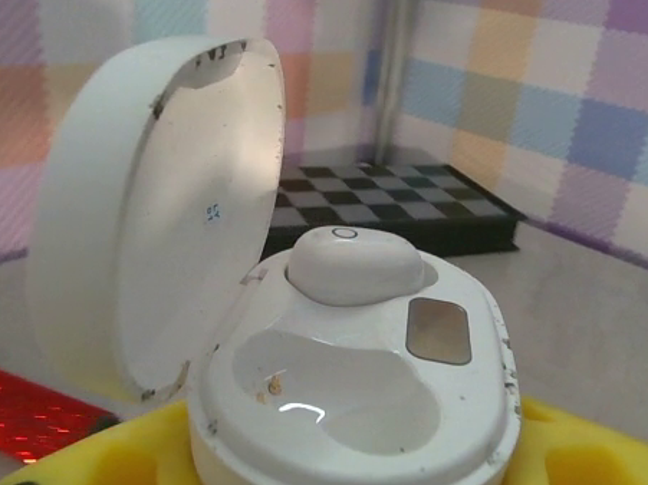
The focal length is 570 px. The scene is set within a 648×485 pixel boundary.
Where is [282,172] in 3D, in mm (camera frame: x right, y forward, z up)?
(-49, 674, 84)

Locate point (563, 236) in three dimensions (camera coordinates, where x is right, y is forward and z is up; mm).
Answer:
(336, 774, 9)

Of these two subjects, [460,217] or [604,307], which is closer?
[604,307]

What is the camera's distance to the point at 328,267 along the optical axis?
0.259 feet

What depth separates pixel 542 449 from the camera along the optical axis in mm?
67

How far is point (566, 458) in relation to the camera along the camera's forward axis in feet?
0.223

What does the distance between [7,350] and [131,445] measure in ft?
1.303

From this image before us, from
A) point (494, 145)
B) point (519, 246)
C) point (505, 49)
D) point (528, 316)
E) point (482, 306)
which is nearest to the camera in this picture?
point (482, 306)

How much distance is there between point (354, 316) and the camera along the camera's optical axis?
7.6 cm

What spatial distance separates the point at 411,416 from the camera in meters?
0.062

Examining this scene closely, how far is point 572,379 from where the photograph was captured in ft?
1.452

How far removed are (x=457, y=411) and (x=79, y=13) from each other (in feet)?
1.802

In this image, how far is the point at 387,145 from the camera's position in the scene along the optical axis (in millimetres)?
915

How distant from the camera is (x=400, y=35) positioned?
2.733 ft

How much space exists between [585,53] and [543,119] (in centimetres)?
10.0

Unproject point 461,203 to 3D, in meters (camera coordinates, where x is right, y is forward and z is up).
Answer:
(0.161, 0.648, 0.046)

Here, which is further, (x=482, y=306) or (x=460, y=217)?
(x=460, y=217)

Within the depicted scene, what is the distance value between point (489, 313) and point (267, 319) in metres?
0.032

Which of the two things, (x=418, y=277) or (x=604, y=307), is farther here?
(x=604, y=307)

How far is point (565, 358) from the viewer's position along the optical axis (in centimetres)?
46.7

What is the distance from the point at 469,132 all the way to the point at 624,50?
0.778 ft

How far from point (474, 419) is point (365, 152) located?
0.881 metres

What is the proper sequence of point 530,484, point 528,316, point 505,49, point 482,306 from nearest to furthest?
point 530,484 < point 482,306 < point 528,316 < point 505,49
